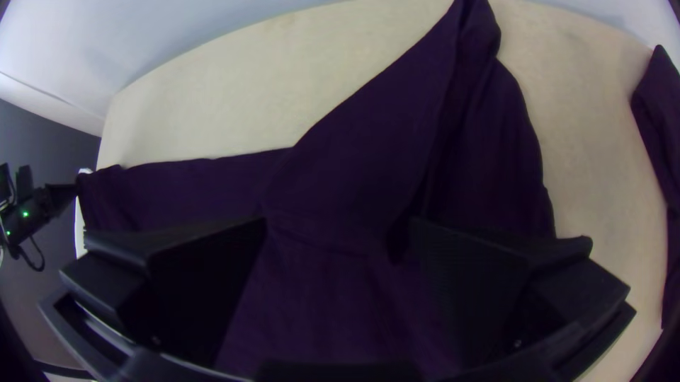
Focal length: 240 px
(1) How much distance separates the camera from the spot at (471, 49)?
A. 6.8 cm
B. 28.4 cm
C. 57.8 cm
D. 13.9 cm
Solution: D
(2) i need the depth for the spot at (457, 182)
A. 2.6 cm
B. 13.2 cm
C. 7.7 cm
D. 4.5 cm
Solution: B
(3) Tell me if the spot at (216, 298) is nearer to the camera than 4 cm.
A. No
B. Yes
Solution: A
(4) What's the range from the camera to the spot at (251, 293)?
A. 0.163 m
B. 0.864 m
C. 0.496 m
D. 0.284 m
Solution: A
